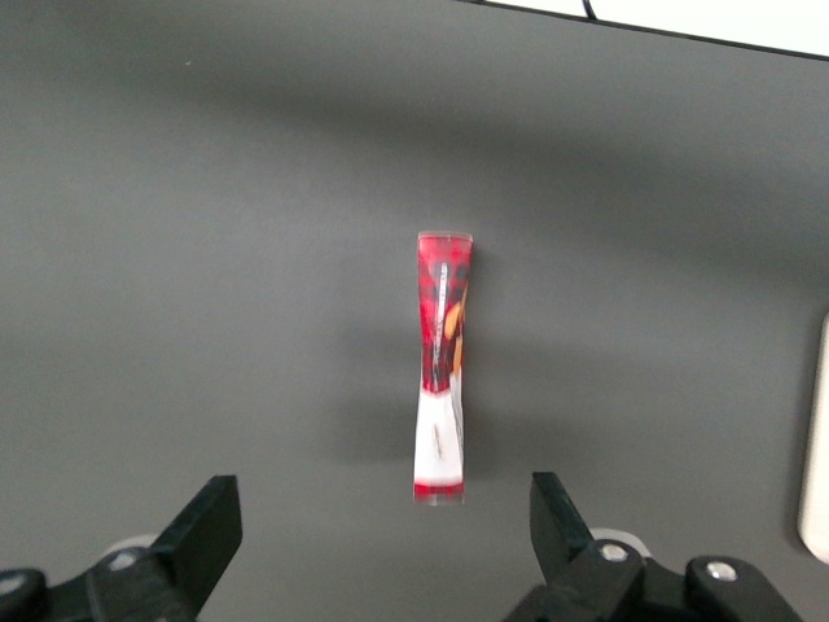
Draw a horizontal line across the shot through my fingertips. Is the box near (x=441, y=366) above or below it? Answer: The box near (x=441, y=366) appears above the fingertips in the shot.
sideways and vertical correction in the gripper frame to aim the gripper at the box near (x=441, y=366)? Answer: The gripper should go 3.1 cm right and 2.1 cm down.
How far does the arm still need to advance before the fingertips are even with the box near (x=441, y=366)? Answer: Estimated 21.8 cm.
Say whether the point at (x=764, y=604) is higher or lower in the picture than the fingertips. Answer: In the picture, the point at (x=764, y=604) appears lower than the fingertips.
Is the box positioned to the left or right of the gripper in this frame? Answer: Right, I think.
